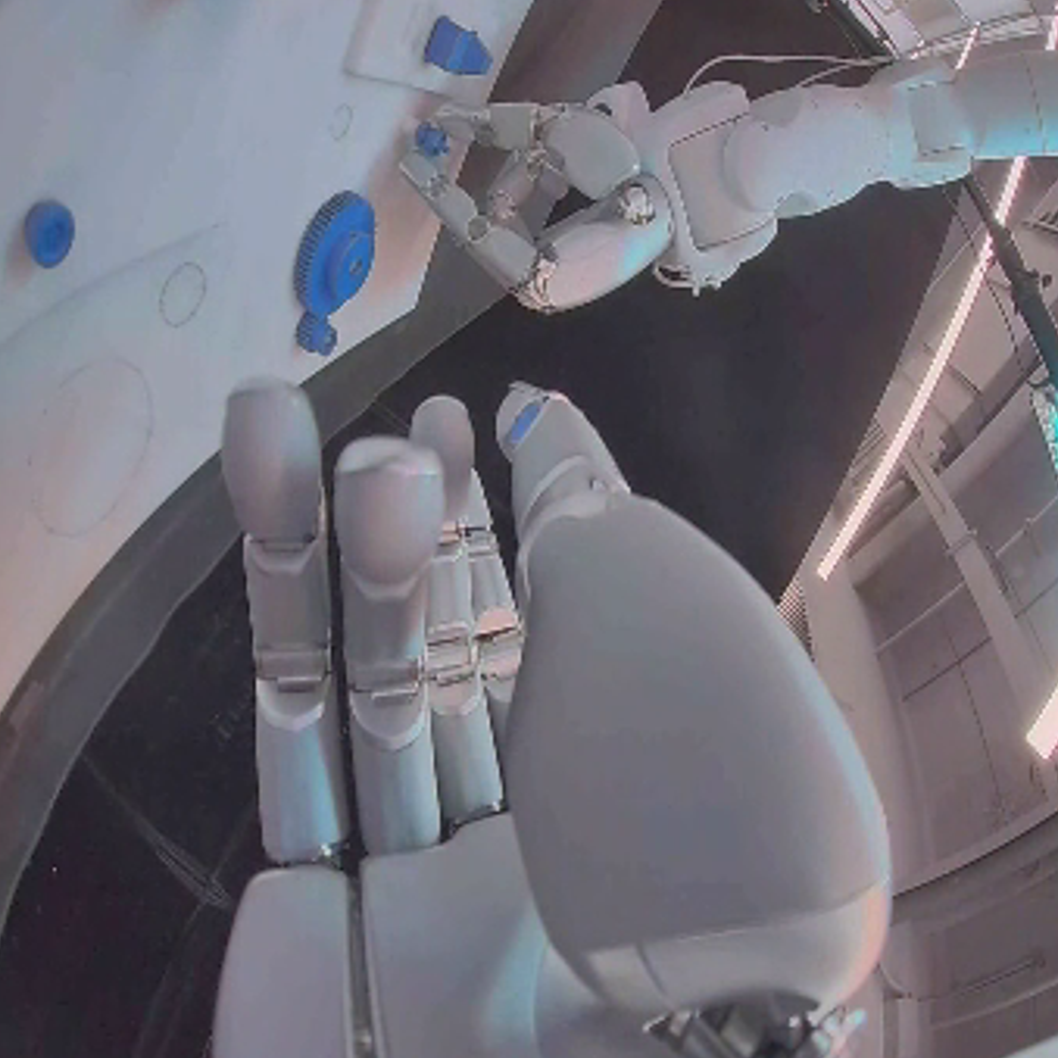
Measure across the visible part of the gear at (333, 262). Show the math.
Real size ≈ 5.6 cm
Edge pixels: (333, 198), (333, 313)
Size in the image = 313 − 198 = 115 px
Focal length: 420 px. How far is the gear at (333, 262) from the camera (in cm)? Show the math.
Depth = focal length × real size / size in the image = 420 × 5.6 / 115 = 20.5 cm
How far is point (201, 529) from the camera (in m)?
0.21
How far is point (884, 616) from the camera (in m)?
2.44
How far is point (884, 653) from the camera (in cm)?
224.6
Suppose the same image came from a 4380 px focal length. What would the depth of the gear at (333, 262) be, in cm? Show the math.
Depth = focal length × real size / size in the image = 4380 × 5.6 / 115 = 213.3 cm
